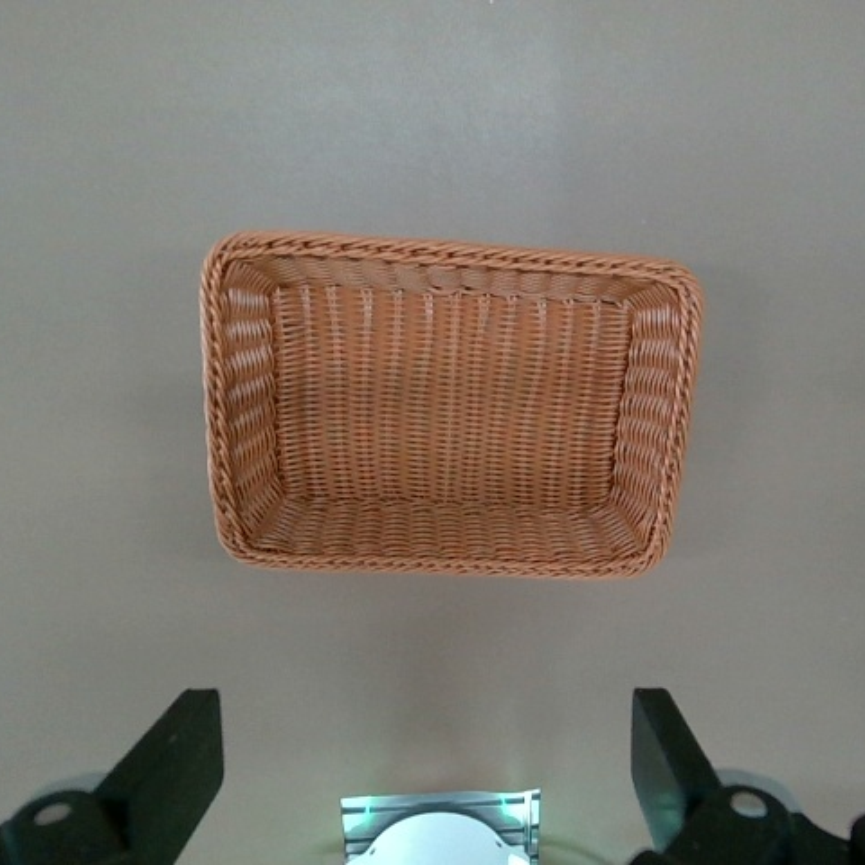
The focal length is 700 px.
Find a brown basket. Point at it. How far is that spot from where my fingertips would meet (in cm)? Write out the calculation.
Where the fingertips would meet: at (428, 704), depth ≈ 16.4 cm
Brown basket: at (427, 404), depth ≈ 55.3 cm
Ahead = object depth - fingertip depth = 55.3 - 16.4 = 38.9 cm
Right of the fingertips ≈ -2.5 cm
Down from the fingertips ≈ -9.1 cm
Total distance = √(ahead² + right² + down²) = √(38.9² + (-2.5)² + (-9.1)²) = 40.0 cm
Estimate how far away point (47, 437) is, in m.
0.545
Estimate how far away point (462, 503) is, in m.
0.583
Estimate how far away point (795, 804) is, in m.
0.709
